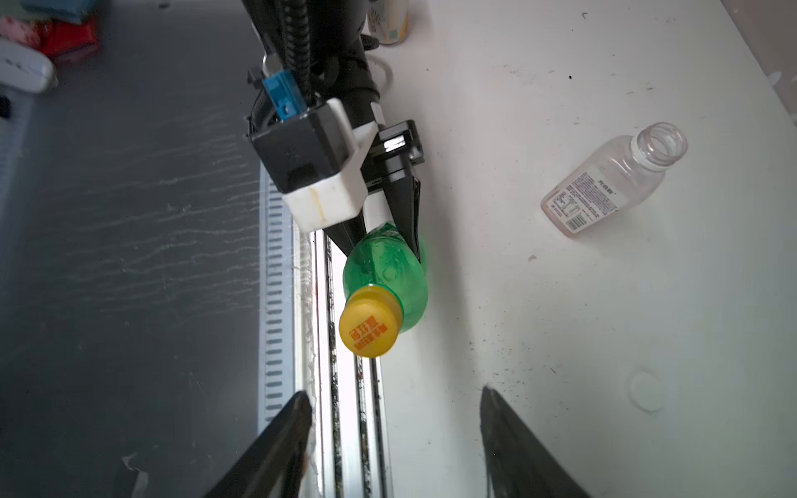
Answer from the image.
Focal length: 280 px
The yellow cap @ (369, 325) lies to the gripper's left.
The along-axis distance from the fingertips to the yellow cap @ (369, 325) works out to 4 centimetres.
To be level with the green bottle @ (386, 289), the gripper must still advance 6 centimetres.
